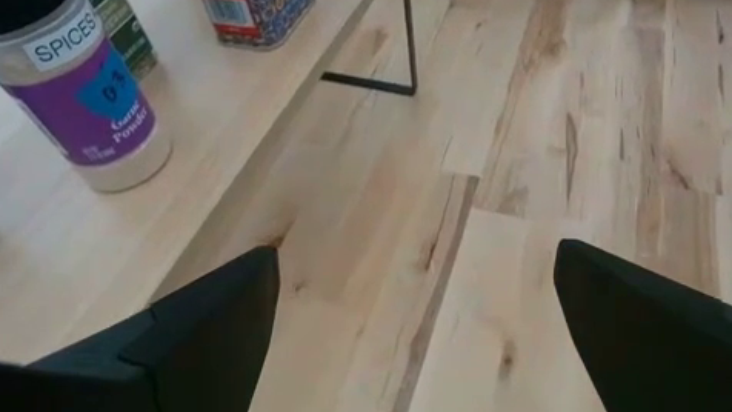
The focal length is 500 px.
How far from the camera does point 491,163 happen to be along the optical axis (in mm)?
414

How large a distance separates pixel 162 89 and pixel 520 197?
268mm

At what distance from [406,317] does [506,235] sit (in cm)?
9.8

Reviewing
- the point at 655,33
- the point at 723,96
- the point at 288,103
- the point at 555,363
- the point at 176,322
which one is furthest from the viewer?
the point at 655,33

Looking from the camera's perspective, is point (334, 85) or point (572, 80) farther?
point (334, 85)

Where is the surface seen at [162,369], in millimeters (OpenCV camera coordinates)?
(-26, 21, 64)

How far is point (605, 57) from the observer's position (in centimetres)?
47.4

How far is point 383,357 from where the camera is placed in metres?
0.330

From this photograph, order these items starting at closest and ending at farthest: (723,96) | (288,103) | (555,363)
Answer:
(288,103) → (555,363) → (723,96)

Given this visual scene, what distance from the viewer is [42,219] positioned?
0.795 ft

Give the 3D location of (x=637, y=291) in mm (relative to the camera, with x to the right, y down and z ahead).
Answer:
(43, 13, 78)

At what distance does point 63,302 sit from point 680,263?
0.368 meters

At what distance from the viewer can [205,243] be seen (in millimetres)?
232

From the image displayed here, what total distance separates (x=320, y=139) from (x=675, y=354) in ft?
1.331

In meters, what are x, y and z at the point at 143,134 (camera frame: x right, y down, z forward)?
(-0.105, -0.034, 0.235)

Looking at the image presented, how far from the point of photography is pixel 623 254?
35.0 cm

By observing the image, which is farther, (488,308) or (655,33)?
(655,33)

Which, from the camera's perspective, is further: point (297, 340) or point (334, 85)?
point (334, 85)

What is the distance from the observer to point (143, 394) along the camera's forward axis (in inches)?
2.36

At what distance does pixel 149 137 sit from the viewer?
24.0 cm

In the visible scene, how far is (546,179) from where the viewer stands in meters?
0.398

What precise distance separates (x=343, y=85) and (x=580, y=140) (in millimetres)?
230

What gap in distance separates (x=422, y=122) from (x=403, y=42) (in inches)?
4.88
